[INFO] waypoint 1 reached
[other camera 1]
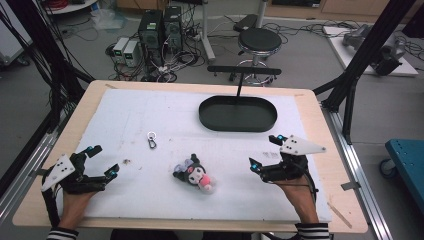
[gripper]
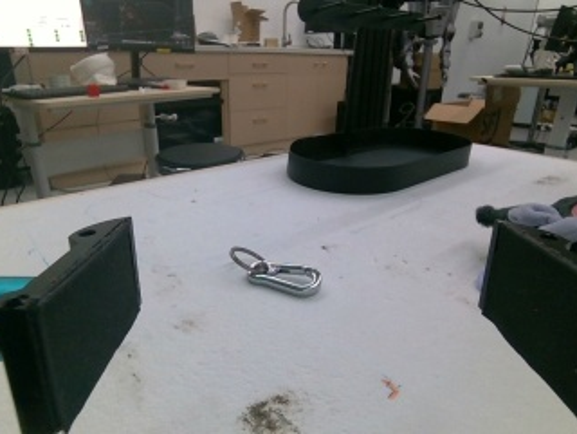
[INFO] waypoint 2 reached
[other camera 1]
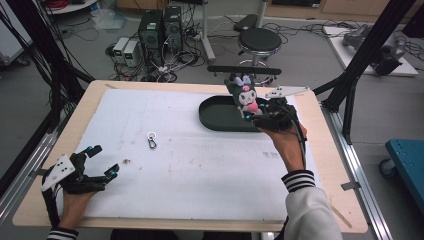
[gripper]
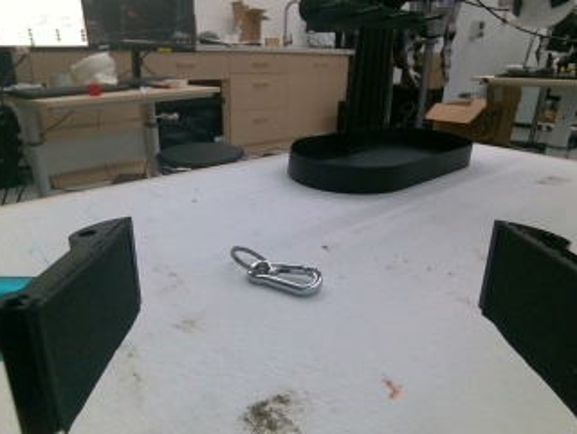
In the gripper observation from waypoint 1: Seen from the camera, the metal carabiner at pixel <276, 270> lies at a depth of 0.9 feet.
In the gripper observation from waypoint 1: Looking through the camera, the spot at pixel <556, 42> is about 6.6 feet away.
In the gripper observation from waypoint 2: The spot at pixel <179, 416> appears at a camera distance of 0.5 feet.
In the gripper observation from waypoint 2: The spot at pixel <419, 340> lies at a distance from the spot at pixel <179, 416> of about 0.4 feet.
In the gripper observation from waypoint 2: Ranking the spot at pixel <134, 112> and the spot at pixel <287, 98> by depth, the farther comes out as the spot at pixel <287, 98>.
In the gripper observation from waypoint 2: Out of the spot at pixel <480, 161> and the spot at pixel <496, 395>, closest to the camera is the spot at pixel <496, 395>.
